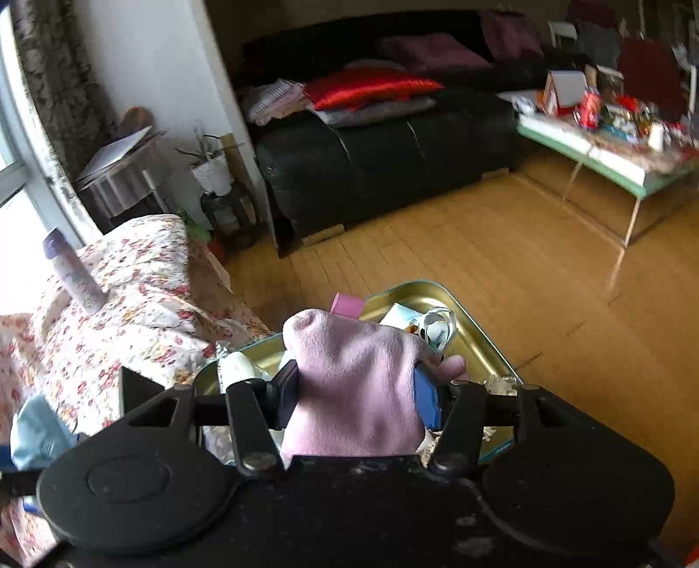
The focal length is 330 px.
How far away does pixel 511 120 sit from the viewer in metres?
1.045

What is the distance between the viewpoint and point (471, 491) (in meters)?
0.047

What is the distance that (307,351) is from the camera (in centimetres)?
12.7

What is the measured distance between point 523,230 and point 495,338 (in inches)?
17.92

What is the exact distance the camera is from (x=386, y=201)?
3.682 ft

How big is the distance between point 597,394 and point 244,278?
110.0 centimetres

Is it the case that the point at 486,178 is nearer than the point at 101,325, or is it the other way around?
the point at 101,325

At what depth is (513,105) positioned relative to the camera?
105.2 centimetres

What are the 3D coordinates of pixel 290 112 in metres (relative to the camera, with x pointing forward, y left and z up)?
(1.116, 0.260, 0.684)

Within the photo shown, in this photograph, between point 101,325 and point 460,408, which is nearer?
point 460,408

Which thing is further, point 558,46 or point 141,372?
point 558,46

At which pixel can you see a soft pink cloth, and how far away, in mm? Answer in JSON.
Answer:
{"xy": [354, 393], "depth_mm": 121}

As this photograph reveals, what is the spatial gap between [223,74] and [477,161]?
3.284ft

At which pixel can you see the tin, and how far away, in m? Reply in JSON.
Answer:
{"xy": [476, 345], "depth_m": 0.301}

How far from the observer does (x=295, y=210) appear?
1009mm

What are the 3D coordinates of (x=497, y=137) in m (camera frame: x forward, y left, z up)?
(1.075, -0.537, 0.578)

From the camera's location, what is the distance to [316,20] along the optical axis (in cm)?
166.7

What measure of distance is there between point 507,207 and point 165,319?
1108mm

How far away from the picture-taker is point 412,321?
12.37 inches
